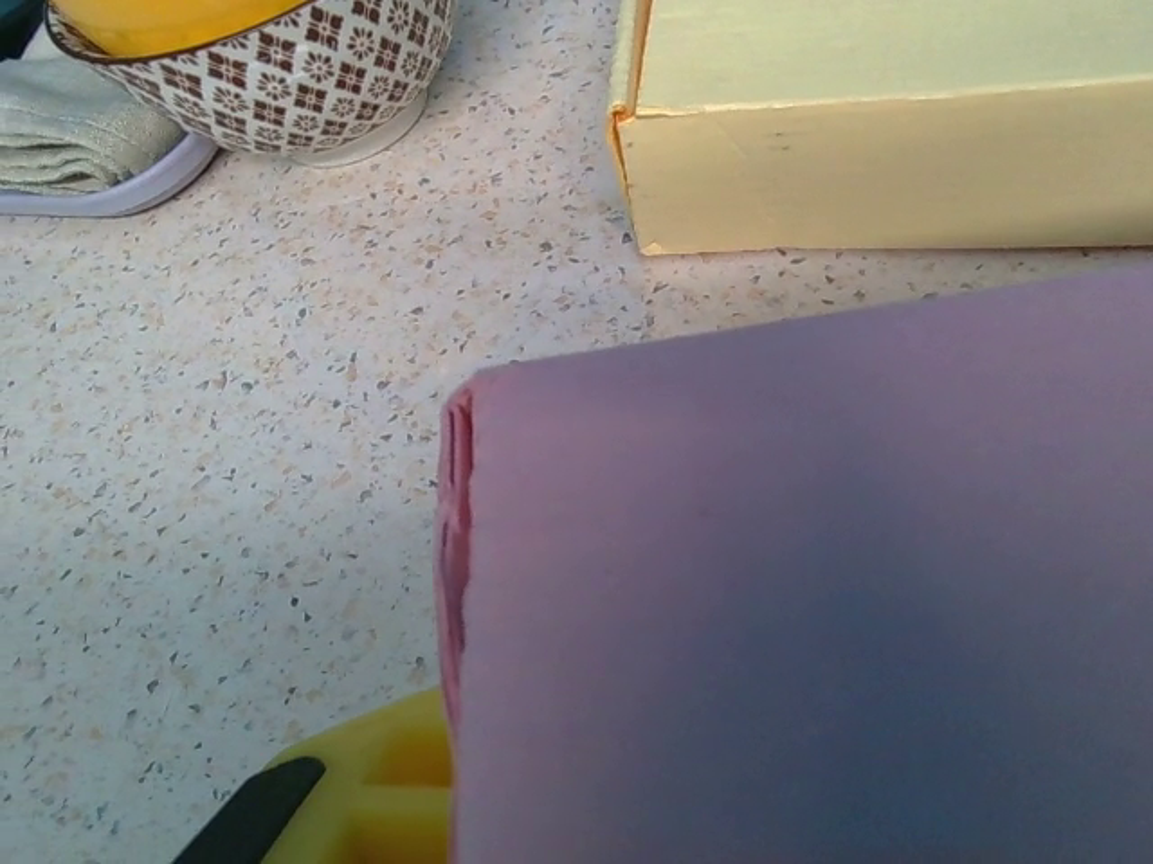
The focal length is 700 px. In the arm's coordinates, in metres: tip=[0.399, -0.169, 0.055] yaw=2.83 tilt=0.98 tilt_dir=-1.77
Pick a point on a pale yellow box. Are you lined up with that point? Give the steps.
Pale yellow box: pixel (818, 125)
Where the gripper would land if it went straight down: (586, 688)
Error right in the image ≈ 0.047 m
Error up in the image ≈ 0.110 m
Image right, in the arm's axes = (cos(yaw), sin(yaw)) = (cos(2.83), sin(2.83)) = (-0.952, 0.307)
Image up, in the arm's axes = (-sin(yaw), cos(yaw)) = (-0.307, -0.952)
Move = error right * image right + error up * image up = 0.047 * (-0.952, 0.307) + 0.110 * (-0.307, -0.952) = (-0.079, -0.090) m
Target = tip + move = (0.399, -0.169) + (-0.079, -0.090) = (0.320, -0.259) m
Length of the move = sqrt((-0.079)^2 + (-0.090)^2) = 0.120 m
Lined up (within 0.02 m)? 0.120 >= 0.02, so no
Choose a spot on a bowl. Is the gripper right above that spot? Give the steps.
Bowl: pixel (321, 85)
Where the gripper would land if it went straight down: (586, 688)
Error right in the image ≈ -0.070 m
Error up in the image ≈ 0.148 m
Image right, in the arm's axes = (cos(yaw), sin(yaw)) = (cos(2.83), sin(2.83)) = (-0.952, 0.307)
Image up, in the arm's axes = (-sin(yaw), cos(yaw)) = (-0.307, -0.952)
Move = error right * image right + error up * image up = -0.070 * (-0.952, 0.307) + 0.148 * (-0.307, -0.952) = (0.021, -0.162) m
Target = tip + move = (0.399, -0.169) + (0.021, -0.162) = (0.420, -0.331) m
Length of the move = sqrt(0.021^2 + (-0.162)^2) = 0.163 m
Lined up (within 0.02 m)? 0.163 >= 0.02, so no
